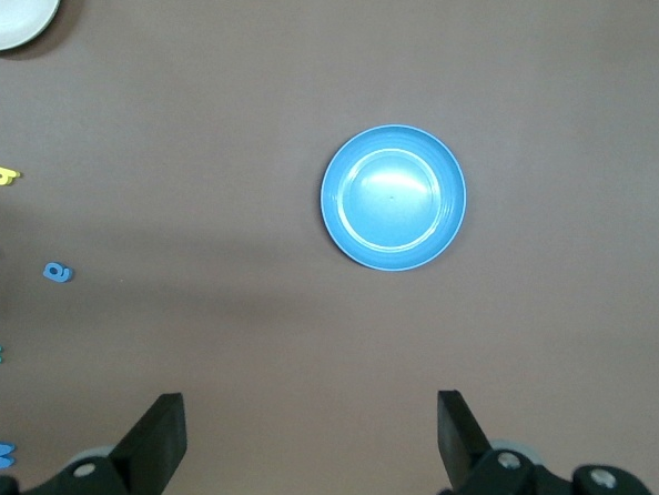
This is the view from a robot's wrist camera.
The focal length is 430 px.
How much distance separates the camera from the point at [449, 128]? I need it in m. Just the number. 0.592
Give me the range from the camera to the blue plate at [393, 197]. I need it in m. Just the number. 0.594
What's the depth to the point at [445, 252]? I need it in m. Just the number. 0.611
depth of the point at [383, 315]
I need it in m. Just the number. 0.621
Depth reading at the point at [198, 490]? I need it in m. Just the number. 0.649
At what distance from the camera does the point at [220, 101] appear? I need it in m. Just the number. 0.583
